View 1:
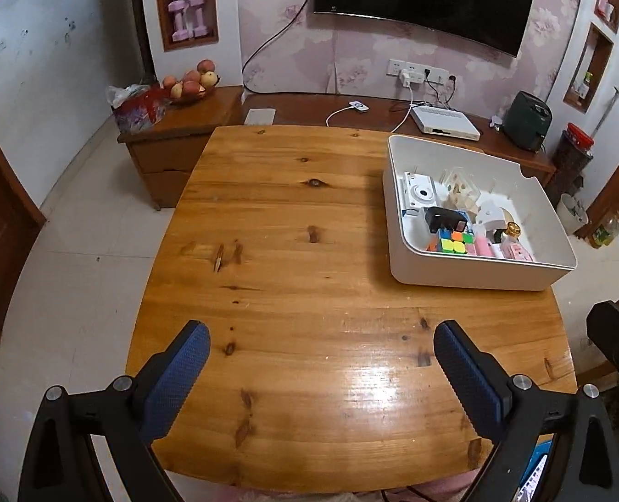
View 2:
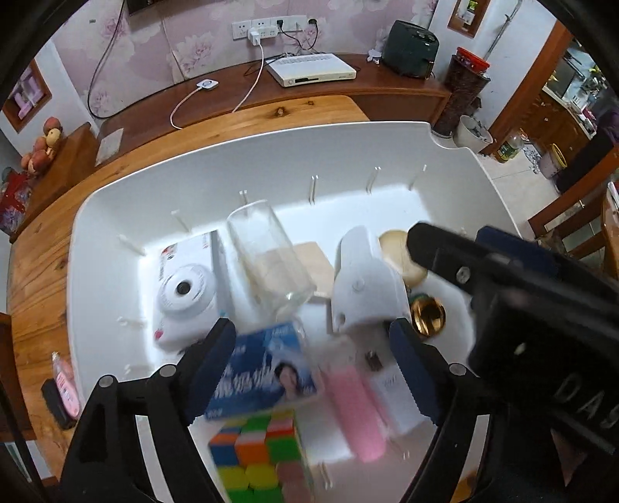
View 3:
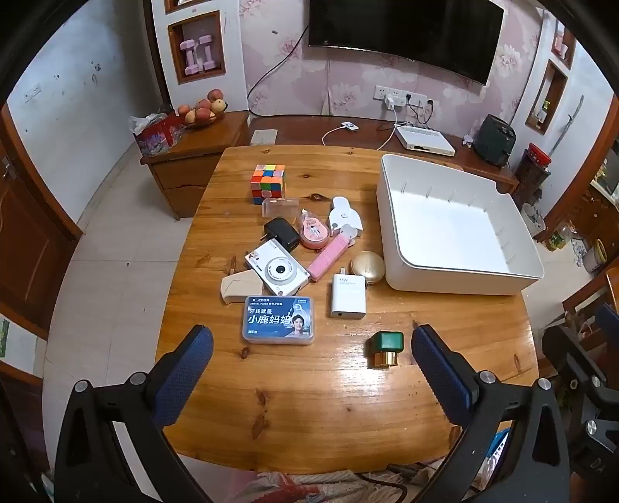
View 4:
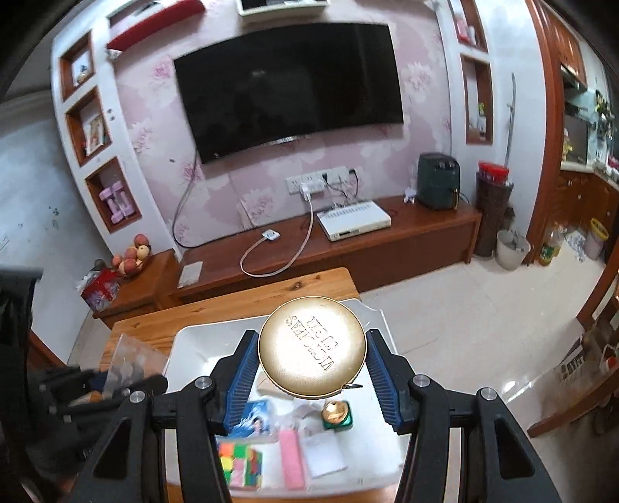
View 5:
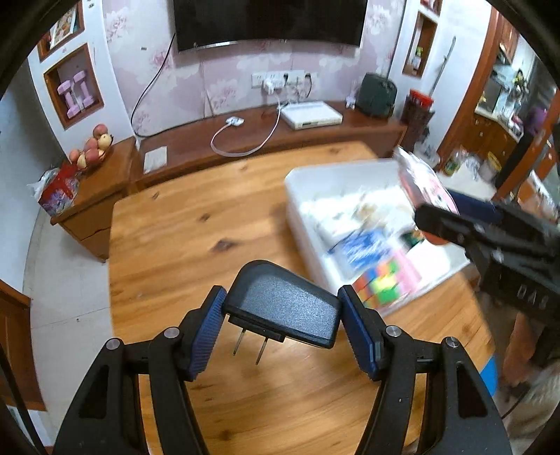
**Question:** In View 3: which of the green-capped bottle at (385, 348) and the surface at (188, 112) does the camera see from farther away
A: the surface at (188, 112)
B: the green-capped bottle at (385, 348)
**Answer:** A: the surface at (188, 112)

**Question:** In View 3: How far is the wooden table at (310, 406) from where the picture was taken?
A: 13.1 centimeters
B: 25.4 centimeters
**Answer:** B: 25.4 centimeters

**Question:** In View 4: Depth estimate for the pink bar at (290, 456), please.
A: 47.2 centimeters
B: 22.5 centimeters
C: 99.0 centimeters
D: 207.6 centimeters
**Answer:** B: 22.5 centimeters

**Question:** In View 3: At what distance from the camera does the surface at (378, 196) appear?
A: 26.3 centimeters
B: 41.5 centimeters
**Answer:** B: 41.5 centimeters

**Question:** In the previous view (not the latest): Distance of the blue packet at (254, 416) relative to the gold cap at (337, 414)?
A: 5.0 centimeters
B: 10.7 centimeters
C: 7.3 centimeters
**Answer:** B: 10.7 centimeters

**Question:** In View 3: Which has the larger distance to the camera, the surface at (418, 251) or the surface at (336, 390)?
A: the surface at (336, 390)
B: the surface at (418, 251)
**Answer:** B: the surface at (418, 251)

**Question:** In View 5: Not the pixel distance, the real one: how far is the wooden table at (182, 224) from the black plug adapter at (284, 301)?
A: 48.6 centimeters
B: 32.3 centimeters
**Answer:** B: 32.3 centimeters

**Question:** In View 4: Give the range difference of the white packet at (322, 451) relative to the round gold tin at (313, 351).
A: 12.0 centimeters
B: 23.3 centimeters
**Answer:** A: 12.0 centimeters

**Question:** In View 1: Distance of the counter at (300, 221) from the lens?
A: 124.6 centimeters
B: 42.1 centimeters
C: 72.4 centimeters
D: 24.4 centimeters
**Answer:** B: 42.1 centimeters

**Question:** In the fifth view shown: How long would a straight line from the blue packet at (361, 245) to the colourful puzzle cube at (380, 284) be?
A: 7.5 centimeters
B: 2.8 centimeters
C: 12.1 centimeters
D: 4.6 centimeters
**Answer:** A: 7.5 centimeters

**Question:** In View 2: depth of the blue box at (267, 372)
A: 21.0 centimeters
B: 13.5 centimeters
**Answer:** B: 13.5 centimeters

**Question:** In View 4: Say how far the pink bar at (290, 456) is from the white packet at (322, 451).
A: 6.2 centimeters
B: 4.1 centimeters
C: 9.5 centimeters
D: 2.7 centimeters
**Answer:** B: 4.1 centimeters

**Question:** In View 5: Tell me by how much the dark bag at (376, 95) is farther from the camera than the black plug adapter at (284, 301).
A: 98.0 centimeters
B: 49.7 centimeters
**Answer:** A: 98.0 centimeters

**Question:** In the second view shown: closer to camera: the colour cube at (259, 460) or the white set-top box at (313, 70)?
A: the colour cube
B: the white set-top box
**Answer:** A: the colour cube

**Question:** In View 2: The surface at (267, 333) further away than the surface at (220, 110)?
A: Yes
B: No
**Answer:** B: No

